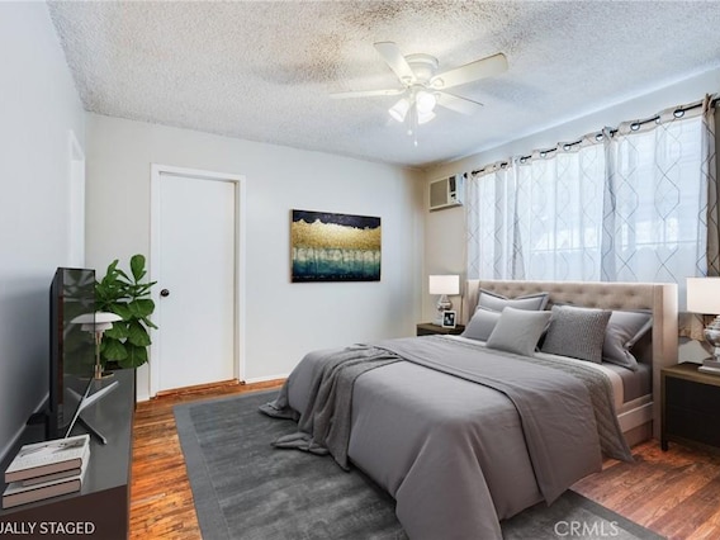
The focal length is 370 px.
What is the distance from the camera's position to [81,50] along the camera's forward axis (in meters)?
2.32

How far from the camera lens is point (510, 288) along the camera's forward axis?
372 cm

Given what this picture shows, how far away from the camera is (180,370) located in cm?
375

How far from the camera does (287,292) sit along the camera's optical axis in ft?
13.8

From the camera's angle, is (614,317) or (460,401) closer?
(460,401)

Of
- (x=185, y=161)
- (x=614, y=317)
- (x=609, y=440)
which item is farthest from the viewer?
(x=185, y=161)

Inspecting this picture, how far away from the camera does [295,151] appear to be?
424 cm

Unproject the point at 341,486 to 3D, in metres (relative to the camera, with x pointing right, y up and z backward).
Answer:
(-0.10, -1.17, -2.01)

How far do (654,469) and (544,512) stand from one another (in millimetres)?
931

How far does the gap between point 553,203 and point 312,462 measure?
121 inches

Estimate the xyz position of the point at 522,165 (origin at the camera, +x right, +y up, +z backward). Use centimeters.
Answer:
(167, 107, -383)

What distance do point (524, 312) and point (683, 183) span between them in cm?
144

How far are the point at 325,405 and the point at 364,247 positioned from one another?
2.49 metres

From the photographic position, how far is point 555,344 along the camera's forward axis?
9.13 feet

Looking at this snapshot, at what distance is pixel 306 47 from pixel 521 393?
2.33 metres

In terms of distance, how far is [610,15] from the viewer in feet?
6.62

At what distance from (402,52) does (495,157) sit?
2216 millimetres

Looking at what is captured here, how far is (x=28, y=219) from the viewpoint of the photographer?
164 centimetres

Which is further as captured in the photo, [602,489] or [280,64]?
[280,64]

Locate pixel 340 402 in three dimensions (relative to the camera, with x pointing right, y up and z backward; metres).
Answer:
(-0.12, -0.83, -2.34)

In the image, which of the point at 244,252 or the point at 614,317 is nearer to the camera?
the point at 614,317

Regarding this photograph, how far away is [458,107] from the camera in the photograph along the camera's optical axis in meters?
2.58

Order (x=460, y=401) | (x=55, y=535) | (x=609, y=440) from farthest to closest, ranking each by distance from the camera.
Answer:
(x=609, y=440), (x=460, y=401), (x=55, y=535)
